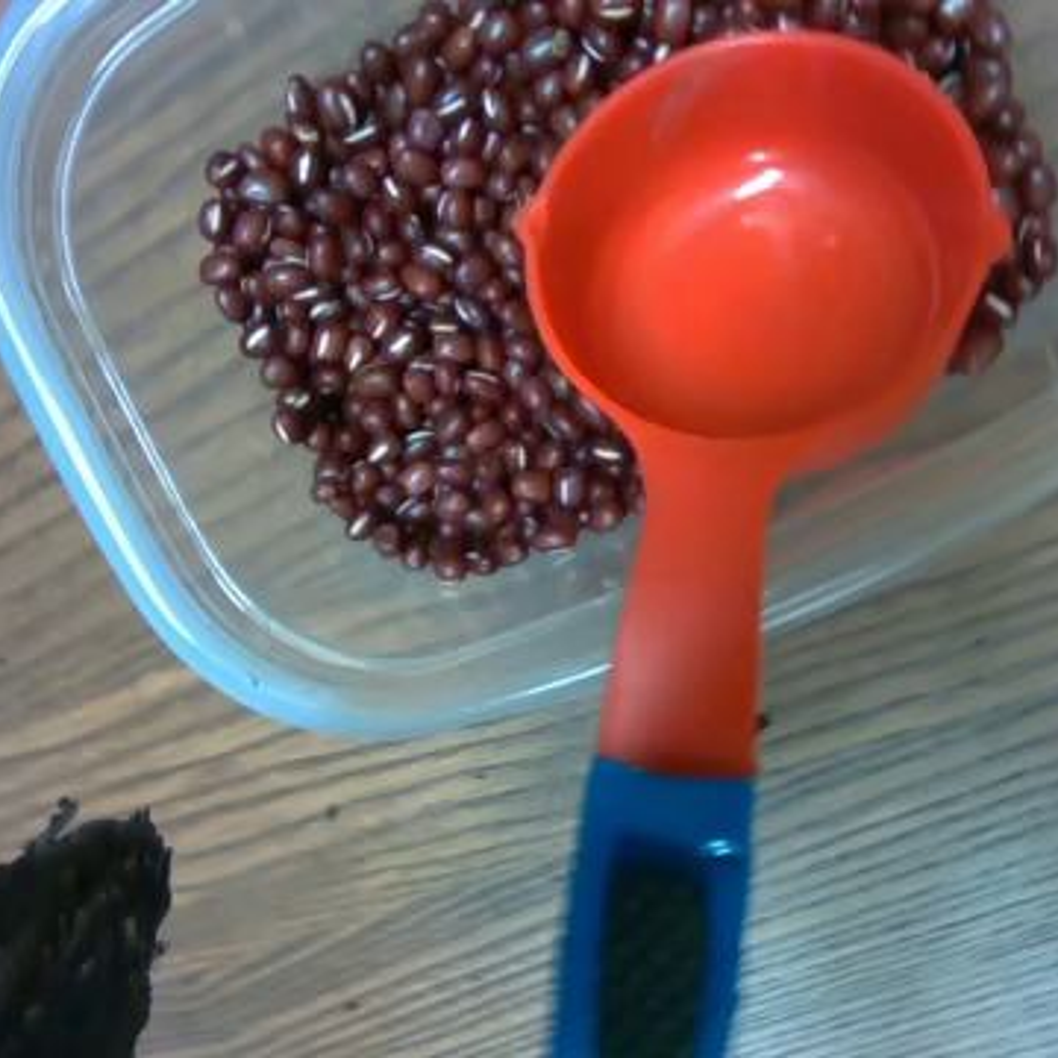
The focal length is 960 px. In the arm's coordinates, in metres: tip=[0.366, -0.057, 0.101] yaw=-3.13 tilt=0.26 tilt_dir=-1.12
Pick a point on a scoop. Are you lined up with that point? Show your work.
Scoop: at (768, 236)
Spot straight below the gripper: (659, 773)
Error right in the image: about 0.012 m
Error up in the image: about 0.069 m
Image right, in the arm's axes = (cos(yaw), sin(yaw)) = (cos(-3.13), sin(-3.13)) = (-1.000, -0.012)
Image up, in the arm's axes = (-sin(yaw), cos(yaw)) = (0.012, -1.000)
Move = error right * image right + error up * image up = 0.012 * (-1.000, -0.012) + 0.069 * (0.012, -1.000) = (-0.011, -0.069) m
New position = tip + move = (0.366, -0.057) + (-0.011, -0.069) = (0.355, -0.126) m
Distance to move = sqrt((-0.011)^2 + (-0.069)^2) = 0.070 m
Lined up (within 0.02 m)? 0.070 >= 0.02, so no
